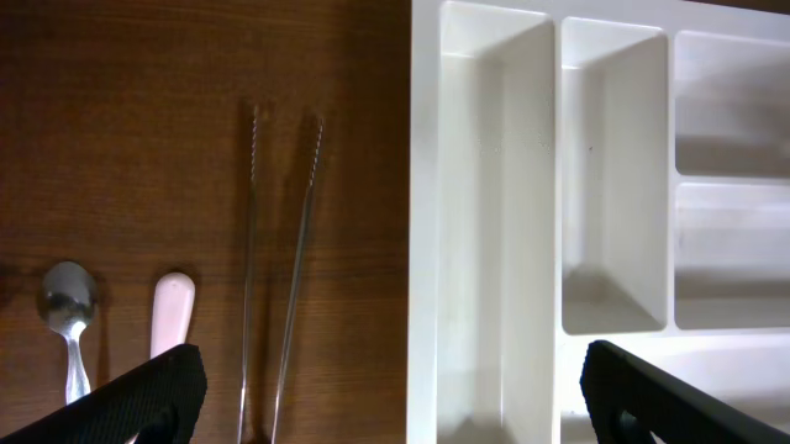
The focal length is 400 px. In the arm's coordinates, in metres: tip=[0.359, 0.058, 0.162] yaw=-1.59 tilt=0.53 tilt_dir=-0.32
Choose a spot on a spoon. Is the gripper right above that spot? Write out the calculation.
Spoon: at (67, 296)
Where the gripper would land: (348, 285)
Offset right in the image ≈ -0.163 m
Offset up in the image ≈ -0.006 m
Image right, in the arm's axes = (cos(yaw), sin(yaw)) = (cos(-1.59), sin(-1.59)) = (-0.019, -1.000)
Image up, in the arm's axes = (-sin(yaw), cos(yaw)) = (1.000, -0.019)
Move = offset right × image right + offset up × image up = -0.163 × (-0.019, -1.000) + (-0.006) × (1.000, -0.019) = (-0.003, 0.163) m
New position = tip + move = (0.359, 0.058) + (-0.003, 0.163) = (0.356, 0.221) m
Distance to move = √((-0.003)² + 0.163²) = 0.163 m
Lined up (within 0.02 m)? 0.163 ≥ 0.02, so no
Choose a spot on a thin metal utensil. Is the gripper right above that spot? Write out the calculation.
Thin metal utensil: at (311, 184)
Where the gripper would land: (348, 285)
Offset right in the image ≈ -0.025 m
Offset up in the image ≈ 0.066 m
Image right, in the arm's axes = (cos(yaw), sin(yaw)) = (cos(-1.59), sin(-1.59)) = (-0.019, -1.000)
Image up, in the arm's axes = (-sin(yaw), cos(yaw)) = (1.000, -0.019)
Move = offset right × image right + offset up × image up = -0.025 × (-0.019, -1.000) + 0.066 × (1.000, -0.019) = (0.066, 0.024) m
New position = tip + move = (0.359, 0.058) + (0.066, 0.024) = (0.425, 0.082) m
Distance to move = √(0.066² + 0.024²) = 0.070 m
Lined up (within 0.02 m)? 0.070 ≥ 0.02, so no
